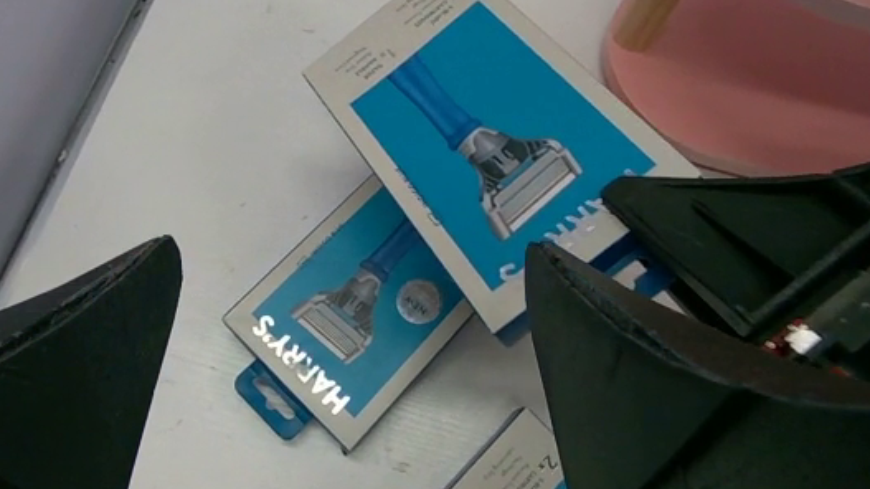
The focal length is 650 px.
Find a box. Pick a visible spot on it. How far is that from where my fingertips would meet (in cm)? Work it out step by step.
Where the fingertips would meet: pixel (354, 251), depth ~ 14.9 cm
Box: pixel (484, 128), depth ~ 31.4 cm
Forward = object depth - fingertip depth = 31.4 - 14.9 = 16.5 cm
Right of the fingertips ~ 5.7 cm
Down from the fingertips ~ -4.0 cm
Total distance = sqrt(forward**2 + right**2 + down**2) = sqrt(16.5**2 + 5.7**2 + (-4.0)**2) = 17.9 cm
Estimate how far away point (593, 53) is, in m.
0.524
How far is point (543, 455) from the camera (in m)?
0.370
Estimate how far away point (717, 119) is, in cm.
46.9
